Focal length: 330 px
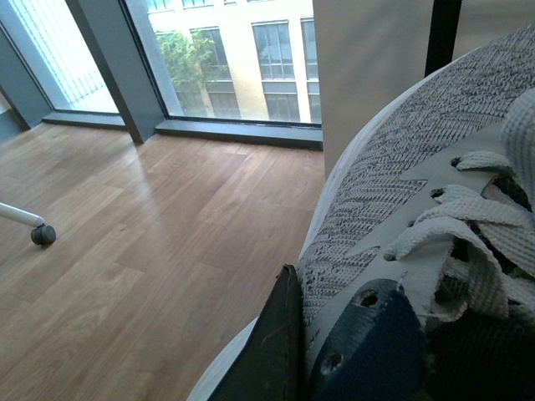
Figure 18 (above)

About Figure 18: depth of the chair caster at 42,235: 103.7 centimeters.
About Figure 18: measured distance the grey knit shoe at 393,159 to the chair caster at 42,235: 119.8 centimeters.
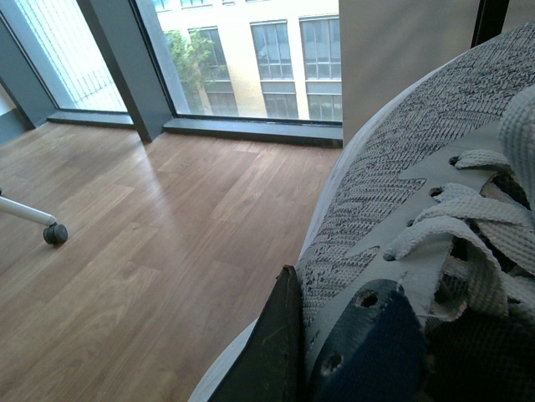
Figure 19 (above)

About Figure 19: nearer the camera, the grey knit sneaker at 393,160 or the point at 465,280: The point at 465,280.
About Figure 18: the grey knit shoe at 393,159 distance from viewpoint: 10.5 centimeters.
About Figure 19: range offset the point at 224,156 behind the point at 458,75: 115.5 centimeters.
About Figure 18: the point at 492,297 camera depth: 7.1 centimeters.
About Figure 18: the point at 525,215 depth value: 7.5 centimeters.
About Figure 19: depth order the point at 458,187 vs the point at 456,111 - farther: The point at 456,111.
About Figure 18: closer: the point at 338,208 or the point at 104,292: The point at 338,208.
